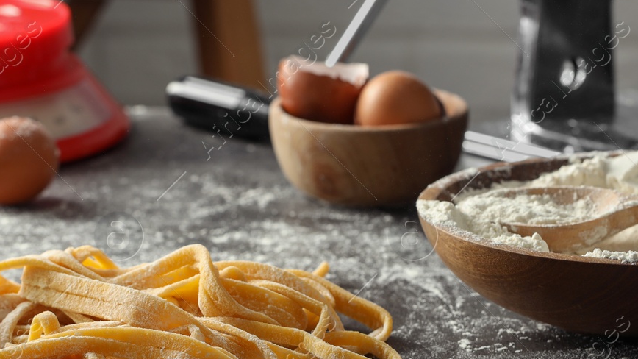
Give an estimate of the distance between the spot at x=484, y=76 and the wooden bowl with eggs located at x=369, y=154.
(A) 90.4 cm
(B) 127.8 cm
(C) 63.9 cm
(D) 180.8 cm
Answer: (A)
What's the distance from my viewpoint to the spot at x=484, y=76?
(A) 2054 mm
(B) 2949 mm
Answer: (A)
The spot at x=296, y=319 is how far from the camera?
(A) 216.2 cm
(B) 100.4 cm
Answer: (B)
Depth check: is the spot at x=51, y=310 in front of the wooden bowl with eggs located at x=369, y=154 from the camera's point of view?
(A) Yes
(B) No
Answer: (A)
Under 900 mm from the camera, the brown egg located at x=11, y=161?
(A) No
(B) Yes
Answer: (A)
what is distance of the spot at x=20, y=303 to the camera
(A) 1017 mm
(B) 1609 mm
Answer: (A)
